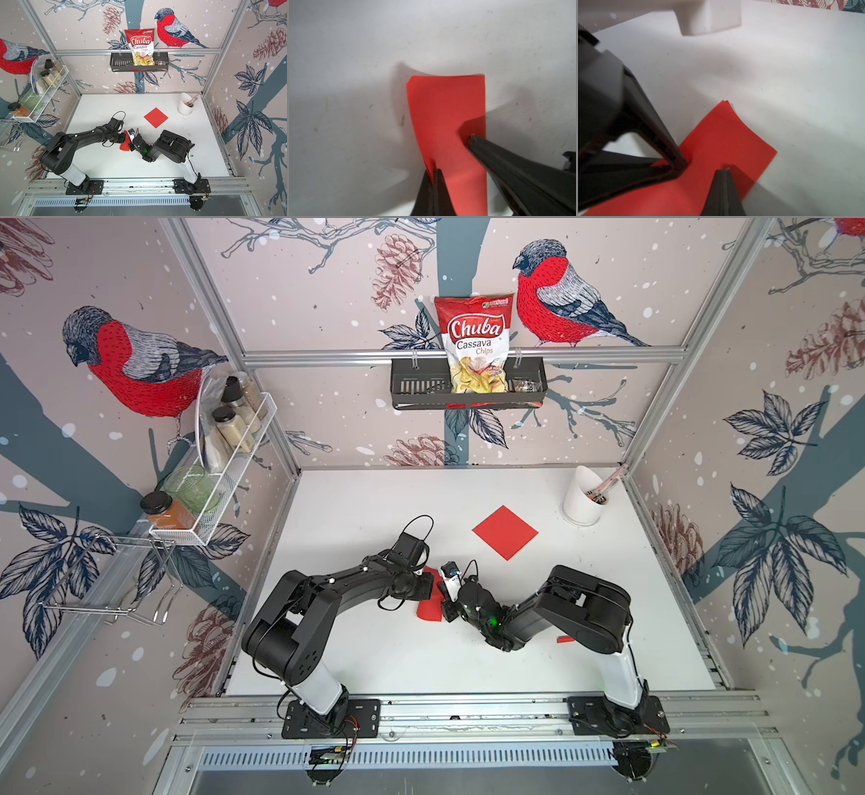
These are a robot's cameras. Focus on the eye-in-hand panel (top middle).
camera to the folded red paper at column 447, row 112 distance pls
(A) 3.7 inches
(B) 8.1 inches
A
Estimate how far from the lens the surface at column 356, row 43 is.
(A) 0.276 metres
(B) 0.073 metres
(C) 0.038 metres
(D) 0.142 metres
B
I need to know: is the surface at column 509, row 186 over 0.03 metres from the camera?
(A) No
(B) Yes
B
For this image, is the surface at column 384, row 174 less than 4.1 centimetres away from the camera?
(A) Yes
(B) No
B
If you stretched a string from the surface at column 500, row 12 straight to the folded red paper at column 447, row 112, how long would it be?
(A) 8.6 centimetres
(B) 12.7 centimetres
A
